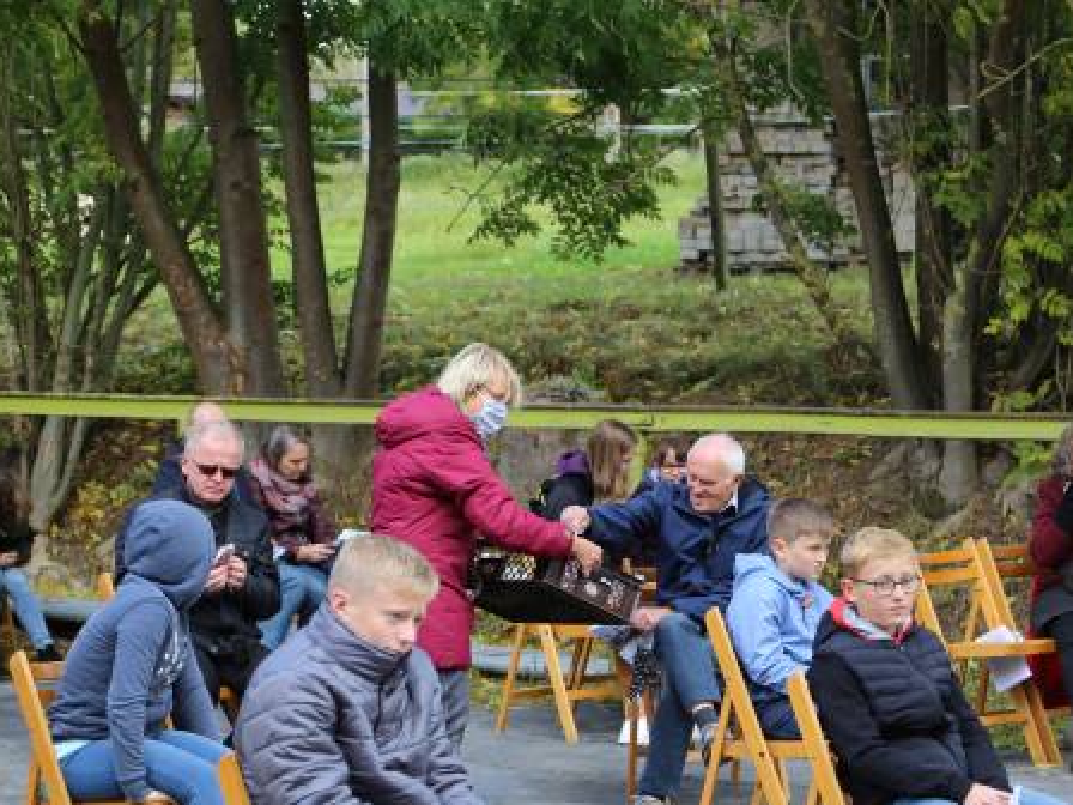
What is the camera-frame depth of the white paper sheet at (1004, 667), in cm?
1025.0
